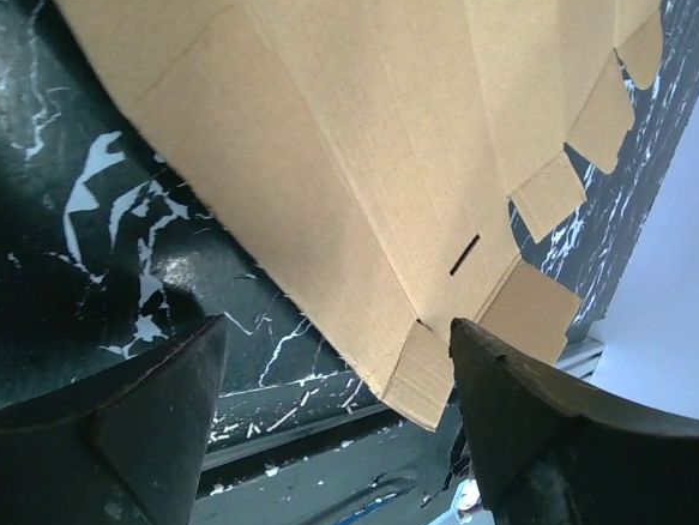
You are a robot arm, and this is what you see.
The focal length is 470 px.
true distance pixel x=230, y=287 to the sheet at x=351, y=156 (centimeters) = 6
est. distance pixel x=672, y=207 to the metal rail at x=315, y=480 (centimeters) = 56
pixel x=426, y=283 ↔ pixel x=526, y=253 distance (centimeters) = 13
estimated 3D distance, pixel x=77, y=174 to pixel x=205, y=307 (centimeters) = 6
